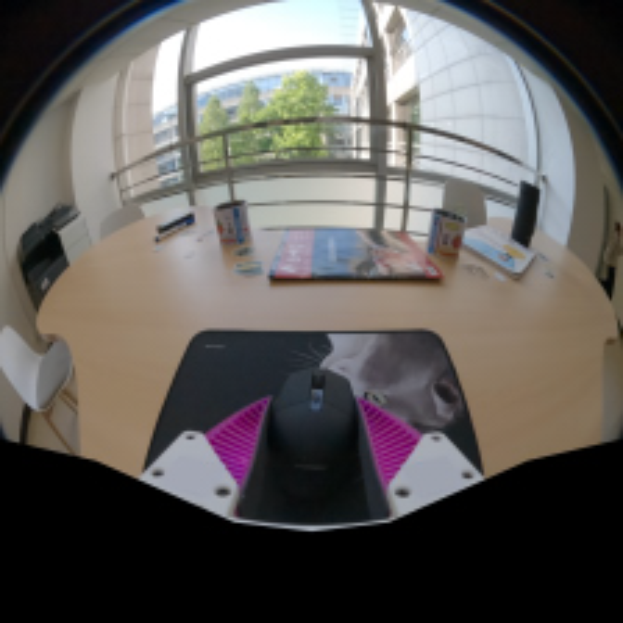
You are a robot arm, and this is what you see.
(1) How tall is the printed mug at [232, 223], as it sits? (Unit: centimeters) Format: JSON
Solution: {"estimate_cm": 8.2}
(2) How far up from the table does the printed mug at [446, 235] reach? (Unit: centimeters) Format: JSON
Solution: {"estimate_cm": 8.3}
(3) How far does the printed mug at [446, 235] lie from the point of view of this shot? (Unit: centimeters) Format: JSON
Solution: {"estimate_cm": 38.7}
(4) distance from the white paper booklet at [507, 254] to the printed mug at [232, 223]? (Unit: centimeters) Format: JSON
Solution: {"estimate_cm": 63.7}
